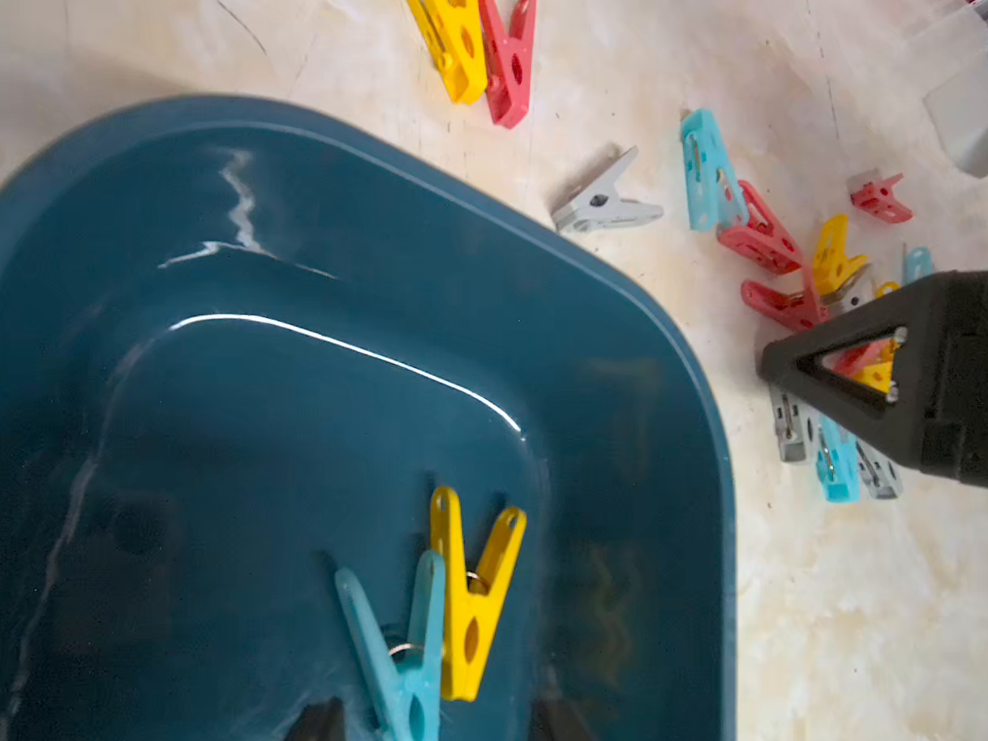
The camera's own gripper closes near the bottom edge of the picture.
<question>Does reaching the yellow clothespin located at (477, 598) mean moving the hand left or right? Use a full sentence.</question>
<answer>Relative to the end effector, the yellow clothespin located at (477, 598) falls on the right.</answer>
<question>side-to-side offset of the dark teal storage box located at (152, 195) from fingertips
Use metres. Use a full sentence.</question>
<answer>To be in line with the dark teal storage box located at (152, 195), the fingertips should slide 0.050 metres to the left.</answer>
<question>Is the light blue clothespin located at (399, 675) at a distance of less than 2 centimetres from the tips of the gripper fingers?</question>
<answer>no</answer>
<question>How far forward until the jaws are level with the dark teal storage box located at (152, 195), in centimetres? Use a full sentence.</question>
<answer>The remaining forward travel before the fingers are even with the dark teal storage box located at (152, 195) is 4.0 centimetres.</answer>
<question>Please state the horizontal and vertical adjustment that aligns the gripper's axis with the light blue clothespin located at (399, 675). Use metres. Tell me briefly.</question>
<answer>Shift 0.009 metres to the left and 0.033 metres down.</answer>
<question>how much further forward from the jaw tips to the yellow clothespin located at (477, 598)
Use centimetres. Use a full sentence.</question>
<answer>Ignoring sideways offset, the yellow clothespin located at (477, 598) is ahead of the fingertips along the gripper's pointing direction by 5.8 centimetres.</answer>
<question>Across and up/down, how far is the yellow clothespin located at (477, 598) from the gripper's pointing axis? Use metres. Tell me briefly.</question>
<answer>Shift 0.013 metres to the right and 0.027 metres down.</answer>
